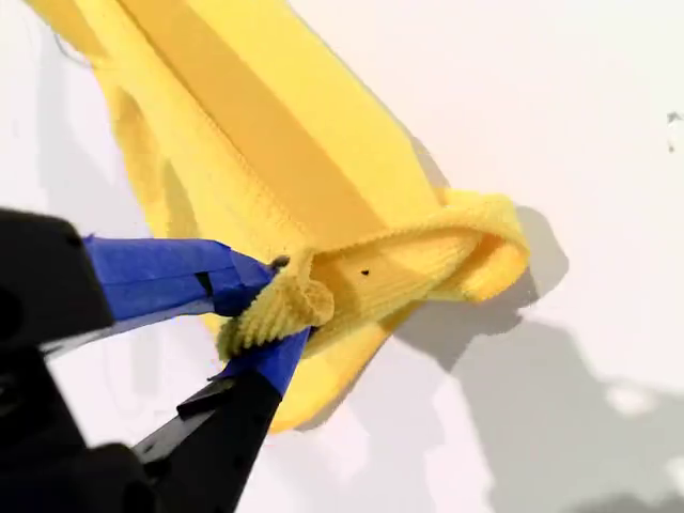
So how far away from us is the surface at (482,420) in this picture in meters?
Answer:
0.200 m
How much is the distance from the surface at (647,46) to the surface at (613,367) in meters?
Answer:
0.104 m
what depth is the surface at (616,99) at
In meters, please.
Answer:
0.157 m
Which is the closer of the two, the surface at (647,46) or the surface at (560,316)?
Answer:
the surface at (647,46)
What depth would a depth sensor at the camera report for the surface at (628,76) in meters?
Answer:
0.154 m
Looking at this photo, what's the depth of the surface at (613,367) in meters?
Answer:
0.165 m
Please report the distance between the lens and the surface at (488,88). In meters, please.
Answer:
0.184 m
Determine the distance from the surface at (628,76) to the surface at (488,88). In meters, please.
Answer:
0.047 m
